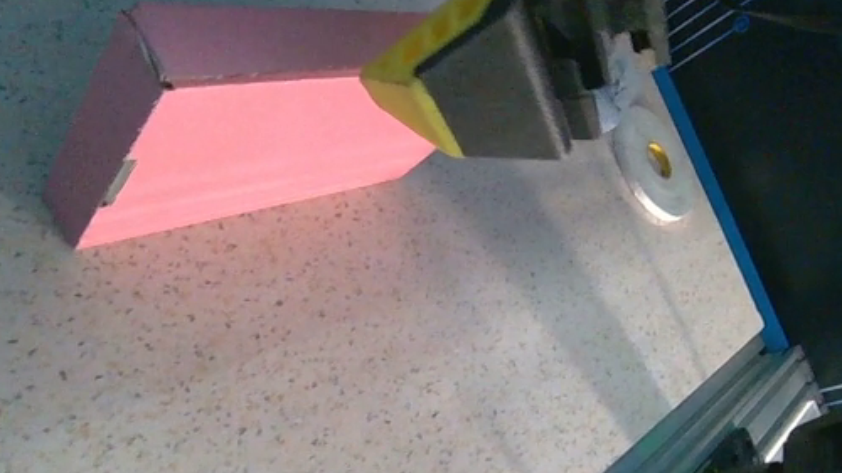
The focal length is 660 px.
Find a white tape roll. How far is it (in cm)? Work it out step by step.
Position in the image: (650, 155)
Endpoints: (628, 110), (682, 218)
Apparent span = sqrt((682 - 628)^2 + (218 - 110)^2) = 121 px
Physical span ≈ 12.1 cm
Distance = focal length * physical span / apparent span = 660 * 12.1 / 121 = 66.0 cm
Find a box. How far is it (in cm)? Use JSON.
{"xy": [216, 113], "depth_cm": 22.7}
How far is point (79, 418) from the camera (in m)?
0.267
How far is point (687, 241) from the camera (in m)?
0.678
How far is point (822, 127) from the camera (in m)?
0.709
